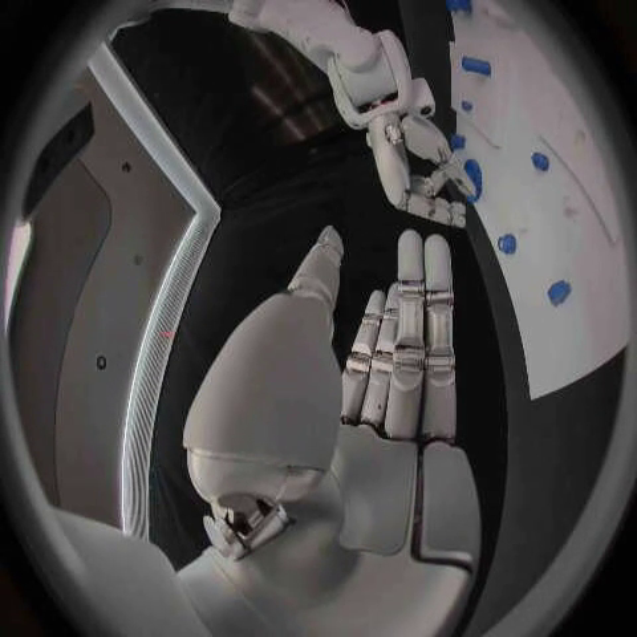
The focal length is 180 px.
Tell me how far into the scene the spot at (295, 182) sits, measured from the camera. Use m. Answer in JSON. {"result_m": 1.287}
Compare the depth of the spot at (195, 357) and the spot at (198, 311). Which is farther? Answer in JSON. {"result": "spot at (198, 311)"}
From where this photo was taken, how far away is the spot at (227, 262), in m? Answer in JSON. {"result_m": 1.246}
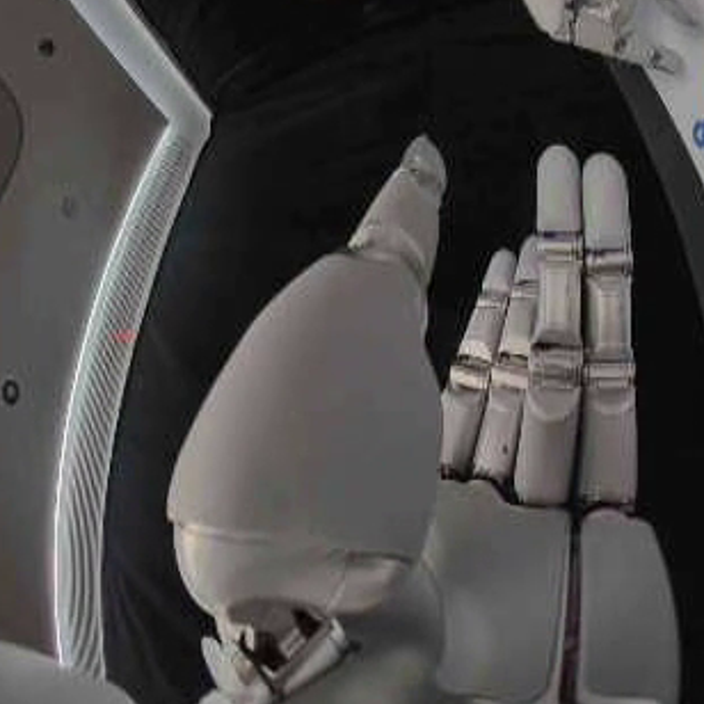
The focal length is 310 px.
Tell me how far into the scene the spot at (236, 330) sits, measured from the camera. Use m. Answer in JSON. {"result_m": 1.006}
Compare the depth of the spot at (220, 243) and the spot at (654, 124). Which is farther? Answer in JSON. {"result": "spot at (220, 243)"}
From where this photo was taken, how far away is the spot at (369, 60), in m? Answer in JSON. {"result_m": 1.055}
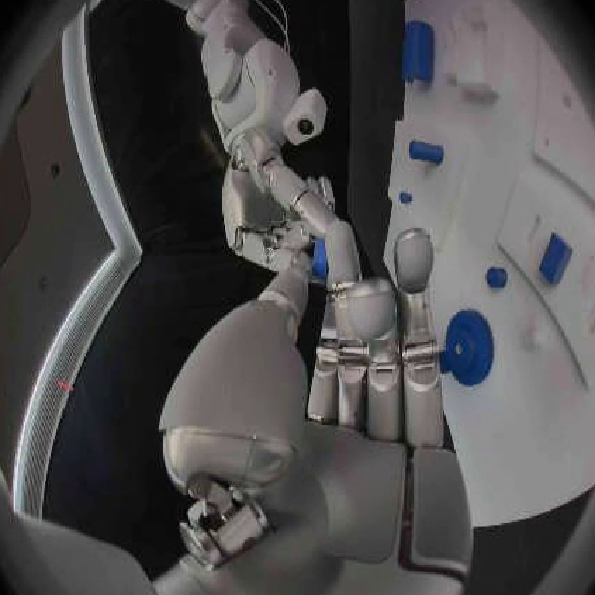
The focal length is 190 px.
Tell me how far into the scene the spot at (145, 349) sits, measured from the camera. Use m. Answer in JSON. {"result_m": 0.852}
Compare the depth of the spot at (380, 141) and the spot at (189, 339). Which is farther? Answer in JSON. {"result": "spot at (189, 339)"}
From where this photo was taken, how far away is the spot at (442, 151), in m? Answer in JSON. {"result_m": 0.138}
